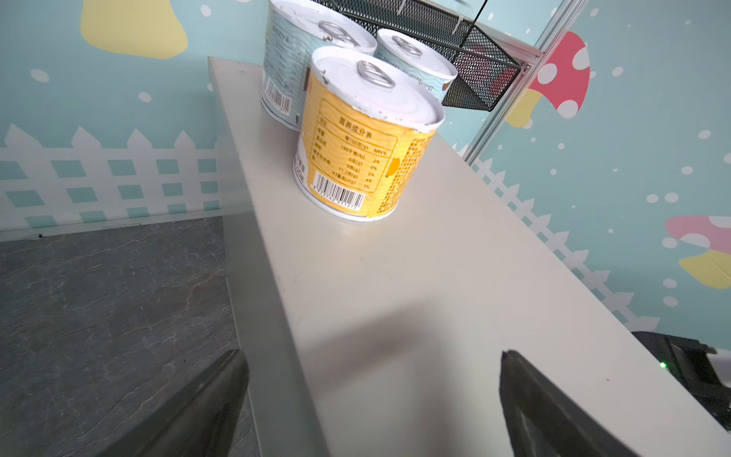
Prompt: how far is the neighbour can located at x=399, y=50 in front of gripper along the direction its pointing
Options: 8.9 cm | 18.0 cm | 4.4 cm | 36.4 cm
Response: 18.0 cm

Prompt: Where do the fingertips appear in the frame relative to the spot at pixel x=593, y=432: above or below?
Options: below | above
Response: above

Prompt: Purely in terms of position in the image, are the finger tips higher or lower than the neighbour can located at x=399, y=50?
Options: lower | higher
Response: lower

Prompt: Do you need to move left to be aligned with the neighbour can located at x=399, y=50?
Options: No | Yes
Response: No

